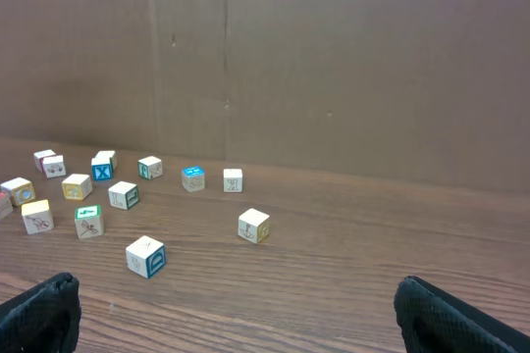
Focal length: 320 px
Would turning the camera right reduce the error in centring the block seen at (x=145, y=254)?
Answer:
No
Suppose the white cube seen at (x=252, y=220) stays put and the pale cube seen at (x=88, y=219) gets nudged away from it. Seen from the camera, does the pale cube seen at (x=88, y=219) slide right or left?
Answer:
Left
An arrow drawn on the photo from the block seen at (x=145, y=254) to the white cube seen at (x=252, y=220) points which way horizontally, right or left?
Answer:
Right
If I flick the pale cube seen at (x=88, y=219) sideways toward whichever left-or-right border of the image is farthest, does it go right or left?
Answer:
Right
